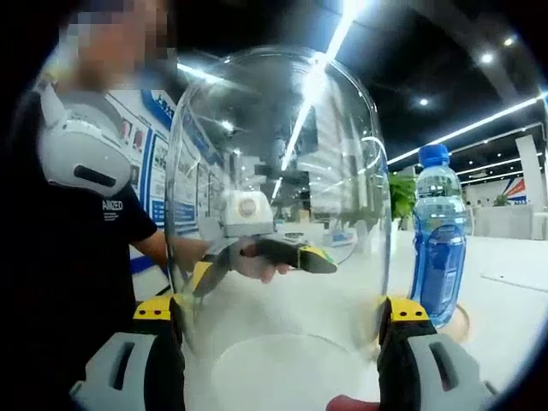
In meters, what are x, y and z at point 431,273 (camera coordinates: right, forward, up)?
(0.151, 0.128, -0.064)

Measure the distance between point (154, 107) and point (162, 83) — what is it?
39.8 cm

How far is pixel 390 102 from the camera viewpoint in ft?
7.55

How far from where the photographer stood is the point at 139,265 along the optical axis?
1271mm

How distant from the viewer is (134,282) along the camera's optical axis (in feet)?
3.75

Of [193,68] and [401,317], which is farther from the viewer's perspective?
[193,68]

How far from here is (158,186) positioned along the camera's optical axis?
1.78m

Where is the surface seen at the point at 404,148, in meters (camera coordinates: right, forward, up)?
(2.965, 3.471, 1.507)

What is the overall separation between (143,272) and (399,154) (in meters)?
5.36

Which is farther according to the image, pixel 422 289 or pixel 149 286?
pixel 149 286

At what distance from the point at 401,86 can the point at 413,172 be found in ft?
7.89

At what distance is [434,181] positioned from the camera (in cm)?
13.1

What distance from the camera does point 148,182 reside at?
1.55 meters

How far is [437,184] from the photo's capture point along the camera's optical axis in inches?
5.04

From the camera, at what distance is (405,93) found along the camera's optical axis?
198.1 cm

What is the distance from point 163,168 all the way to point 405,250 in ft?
8.02

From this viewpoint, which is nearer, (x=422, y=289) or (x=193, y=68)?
(x=422, y=289)
